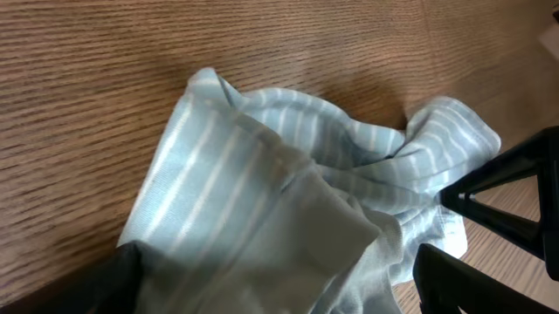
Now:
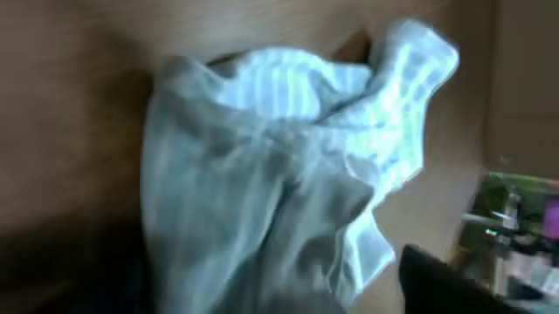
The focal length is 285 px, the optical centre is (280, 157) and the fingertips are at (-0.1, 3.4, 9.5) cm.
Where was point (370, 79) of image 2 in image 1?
[402, 146]
